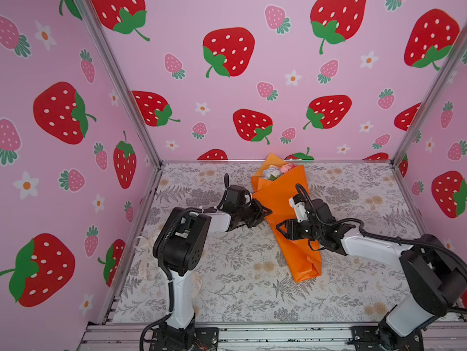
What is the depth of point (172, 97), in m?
1.018
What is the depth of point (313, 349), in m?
0.742
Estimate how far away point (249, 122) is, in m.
1.101
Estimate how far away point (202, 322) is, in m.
0.790
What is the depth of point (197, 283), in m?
0.850
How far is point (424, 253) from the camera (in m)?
0.521
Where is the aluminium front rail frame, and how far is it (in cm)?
(109, 348), 75.0 cm
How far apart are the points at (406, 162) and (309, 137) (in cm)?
48.3
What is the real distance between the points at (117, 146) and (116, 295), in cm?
53.7
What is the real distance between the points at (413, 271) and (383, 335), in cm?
30.5
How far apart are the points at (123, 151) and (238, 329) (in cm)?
78.0
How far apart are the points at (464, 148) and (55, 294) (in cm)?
130.7
